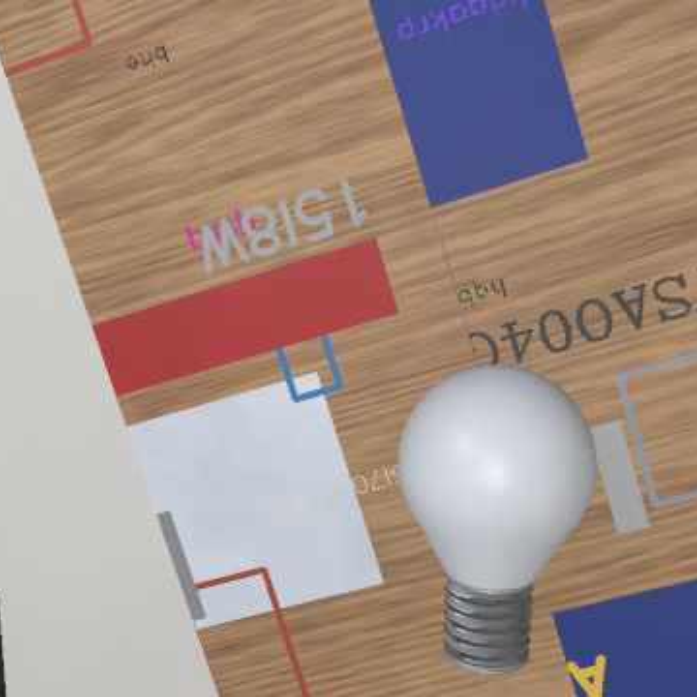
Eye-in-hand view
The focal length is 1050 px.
Is the bulb further left than the gripper is?
No.
How much should the hand move in the plane at right angles to the fingers to point right at the spot at pixel (479, 16)? Report lengths in millimeters. Count right and down as positive.
(25, -84)
In the approach direction, what's the distance between the fingertips and the bulb? Report lengths in millimeters.
155
